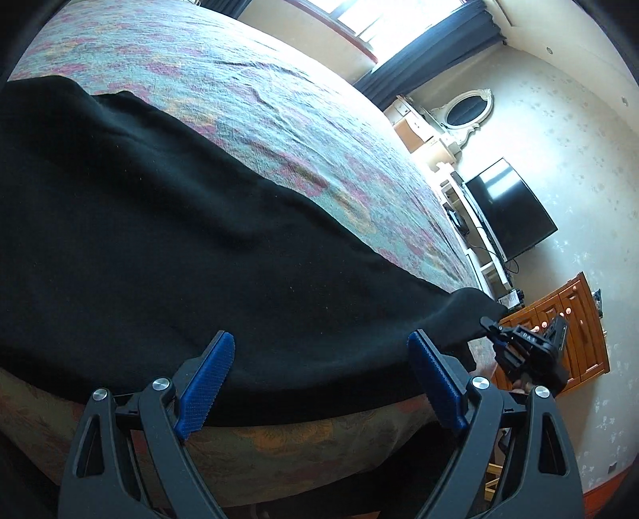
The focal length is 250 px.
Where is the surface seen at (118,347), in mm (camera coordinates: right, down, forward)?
(-104, 41, 90)

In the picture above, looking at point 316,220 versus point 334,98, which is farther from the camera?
point 334,98

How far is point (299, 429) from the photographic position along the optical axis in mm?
137

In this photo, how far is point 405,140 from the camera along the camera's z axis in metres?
2.248

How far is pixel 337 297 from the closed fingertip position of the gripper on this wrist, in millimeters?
83

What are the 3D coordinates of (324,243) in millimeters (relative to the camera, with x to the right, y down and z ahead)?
(4, -23, 231)

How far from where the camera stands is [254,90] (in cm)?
34.8

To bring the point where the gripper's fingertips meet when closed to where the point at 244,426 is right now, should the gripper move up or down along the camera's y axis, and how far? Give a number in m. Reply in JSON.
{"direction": "down", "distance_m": 0.058}

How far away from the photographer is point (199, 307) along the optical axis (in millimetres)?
136

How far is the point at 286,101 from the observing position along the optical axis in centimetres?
41.6

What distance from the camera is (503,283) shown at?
1.354m

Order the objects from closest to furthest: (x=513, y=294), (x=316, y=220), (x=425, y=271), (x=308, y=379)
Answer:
(x=308, y=379) → (x=316, y=220) → (x=425, y=271) → (x=513, y=294)

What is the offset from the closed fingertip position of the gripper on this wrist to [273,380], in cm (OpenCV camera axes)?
(-2.8, 3.4, 0.6)

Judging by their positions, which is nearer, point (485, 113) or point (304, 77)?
point (304, 77)

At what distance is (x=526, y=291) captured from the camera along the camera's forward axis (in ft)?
4.662

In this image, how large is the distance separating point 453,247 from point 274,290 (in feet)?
2.295

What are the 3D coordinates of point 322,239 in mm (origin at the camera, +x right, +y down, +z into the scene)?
(2, -27, 233)

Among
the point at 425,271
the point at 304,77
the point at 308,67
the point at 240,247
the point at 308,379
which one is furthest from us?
the point at 308,67

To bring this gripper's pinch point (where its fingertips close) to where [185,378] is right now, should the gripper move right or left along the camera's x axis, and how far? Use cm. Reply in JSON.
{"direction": "left", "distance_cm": 4.6}

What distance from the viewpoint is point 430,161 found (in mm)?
2097

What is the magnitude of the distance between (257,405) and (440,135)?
111.89 inches

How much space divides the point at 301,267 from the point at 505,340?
1.019 feet

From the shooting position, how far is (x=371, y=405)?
0.591 feet

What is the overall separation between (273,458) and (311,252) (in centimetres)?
16.6

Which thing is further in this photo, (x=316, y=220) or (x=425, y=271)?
(x=425, y=271)

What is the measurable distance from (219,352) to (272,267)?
3.95 inches

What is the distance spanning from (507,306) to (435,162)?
1.528 m
